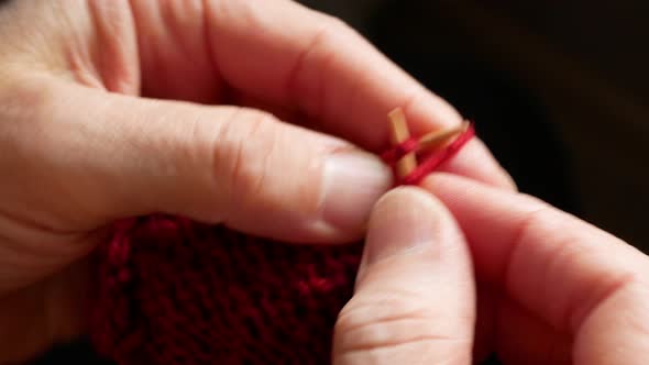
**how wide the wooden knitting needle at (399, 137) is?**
0.3 cm

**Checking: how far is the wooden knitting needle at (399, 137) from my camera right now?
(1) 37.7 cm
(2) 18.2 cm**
2

